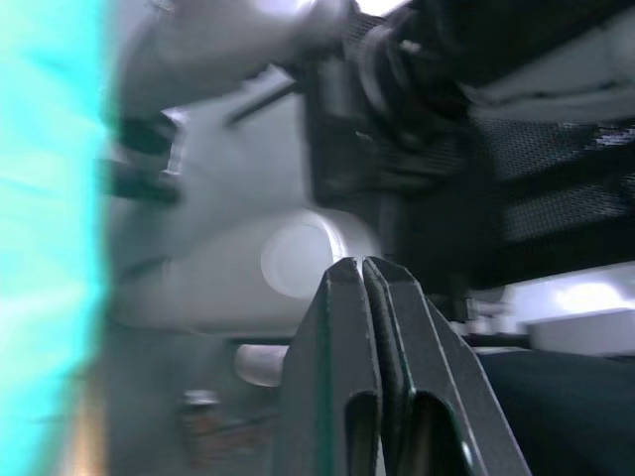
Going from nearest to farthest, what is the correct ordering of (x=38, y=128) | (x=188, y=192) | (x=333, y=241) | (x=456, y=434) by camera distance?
(x=456, y=434) < (x=38, y=128) < (x=333, y=241) < (x=188, y=192)

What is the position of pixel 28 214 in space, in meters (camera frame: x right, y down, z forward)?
(-0.089, -0.008, 0.119)

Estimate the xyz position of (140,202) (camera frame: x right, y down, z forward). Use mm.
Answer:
(-334, -68, 735)

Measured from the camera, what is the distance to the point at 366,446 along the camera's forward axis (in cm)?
6.2

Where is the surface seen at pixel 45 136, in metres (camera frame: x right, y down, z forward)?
(-0.090, -0.034, 0.128)

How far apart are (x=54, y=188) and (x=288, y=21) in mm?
200

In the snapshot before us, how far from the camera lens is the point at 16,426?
0.107 metres

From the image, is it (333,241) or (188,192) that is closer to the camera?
(333,241)

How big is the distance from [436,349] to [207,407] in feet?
2.803

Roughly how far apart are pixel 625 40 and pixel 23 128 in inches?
8.20

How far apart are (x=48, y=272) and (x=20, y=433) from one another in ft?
0.149

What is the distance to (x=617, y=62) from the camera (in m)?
0.142

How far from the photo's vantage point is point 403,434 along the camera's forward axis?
6.3 cm

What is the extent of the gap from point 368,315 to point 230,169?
2.599 feet

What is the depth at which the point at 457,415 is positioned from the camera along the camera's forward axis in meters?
0.058

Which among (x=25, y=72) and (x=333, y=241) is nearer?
(x=25, y=72)

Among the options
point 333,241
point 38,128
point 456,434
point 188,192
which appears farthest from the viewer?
point 188,192

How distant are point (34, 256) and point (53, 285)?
10 mm

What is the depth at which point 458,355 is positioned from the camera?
67mm

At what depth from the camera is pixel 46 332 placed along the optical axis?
116 millimetres

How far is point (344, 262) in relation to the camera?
0.312 ft

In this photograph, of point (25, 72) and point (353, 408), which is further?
point (25, 72)

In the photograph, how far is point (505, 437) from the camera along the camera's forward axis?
0.057 metres
